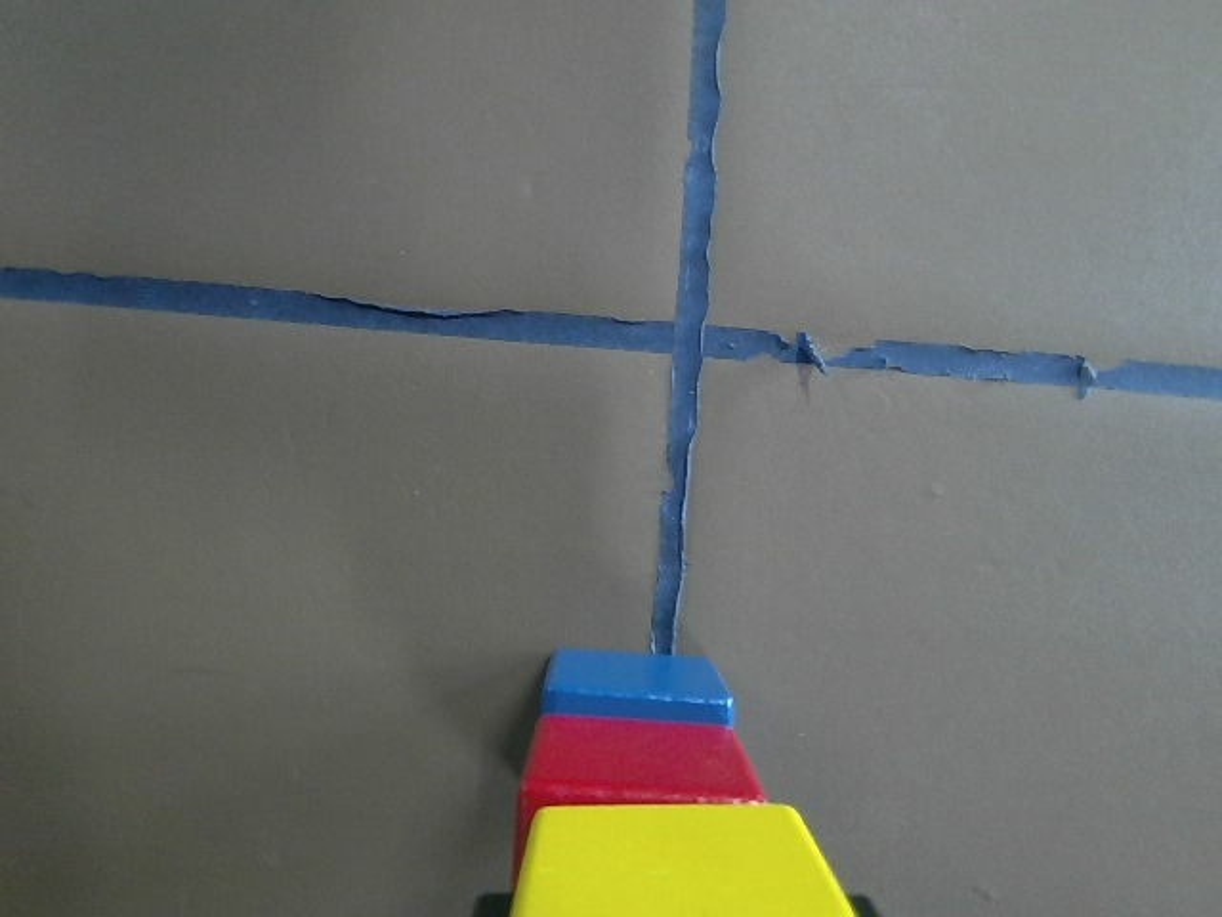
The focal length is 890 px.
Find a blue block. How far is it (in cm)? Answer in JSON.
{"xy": [592, 682], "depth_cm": 23.6}
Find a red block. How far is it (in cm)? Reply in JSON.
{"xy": [587, 759], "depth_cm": 19.7}
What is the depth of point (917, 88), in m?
0.281
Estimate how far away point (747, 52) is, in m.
0.279
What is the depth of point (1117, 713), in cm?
28.2
